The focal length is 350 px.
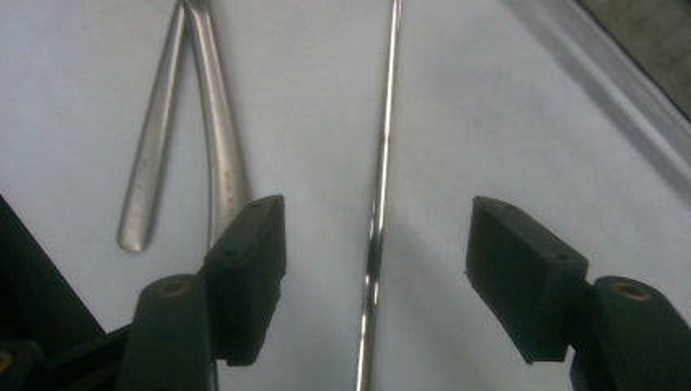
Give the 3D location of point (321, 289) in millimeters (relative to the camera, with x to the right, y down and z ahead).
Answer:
(-9, 38, 144)

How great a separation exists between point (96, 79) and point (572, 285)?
0.186 meters

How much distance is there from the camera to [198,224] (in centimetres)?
14.6

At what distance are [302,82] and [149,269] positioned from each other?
101 mm

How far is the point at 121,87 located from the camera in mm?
152

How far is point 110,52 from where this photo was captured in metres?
0.153

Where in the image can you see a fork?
(152, 163)

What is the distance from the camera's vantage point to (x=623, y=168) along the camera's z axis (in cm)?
14.6

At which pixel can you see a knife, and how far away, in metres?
(220,137), 0.144 metres

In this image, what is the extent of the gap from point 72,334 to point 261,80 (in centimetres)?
13.1

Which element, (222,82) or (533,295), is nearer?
(533,295)

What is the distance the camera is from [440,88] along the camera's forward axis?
150mm

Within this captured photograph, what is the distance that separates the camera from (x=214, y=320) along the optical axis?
0.070 meters

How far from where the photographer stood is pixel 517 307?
0.256 feet

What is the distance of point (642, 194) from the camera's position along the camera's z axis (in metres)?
0.145

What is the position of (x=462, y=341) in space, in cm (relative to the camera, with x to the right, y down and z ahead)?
(4.7, 5.8, 14.2)

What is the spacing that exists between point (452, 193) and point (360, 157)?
4.1cm

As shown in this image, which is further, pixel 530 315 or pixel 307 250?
pixel 307 250
